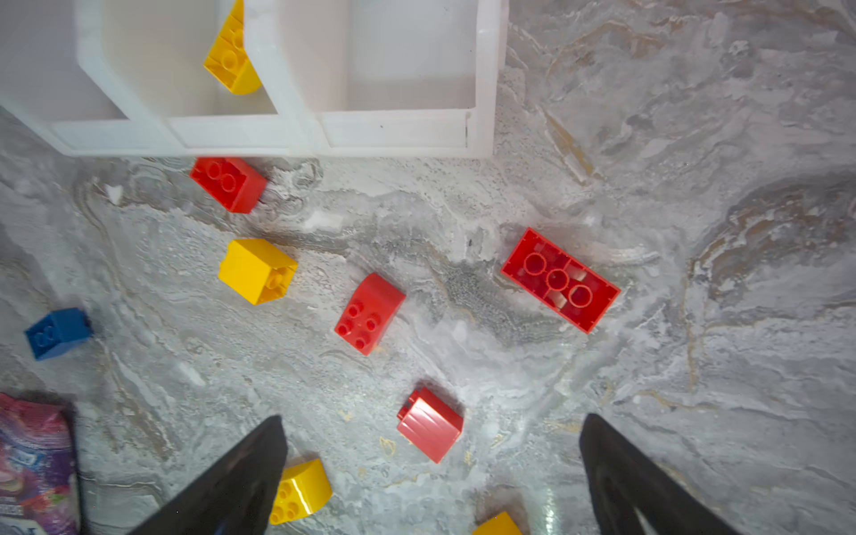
Operator: Suppose the frame were flipped horizontally; would the yellow lego at pixel (x=257, y=268) then be leftward of the red lego at pixel (x=542, y=268)? Format: JSON
Robot: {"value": "no"}
Operator: In the camera view, does sliding the red lego at pixel (x=542, y=268) away from the yellow lego at pixel (x=257, y=268) mean moving it left or right? Format: JSON
Robot: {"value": "right"}
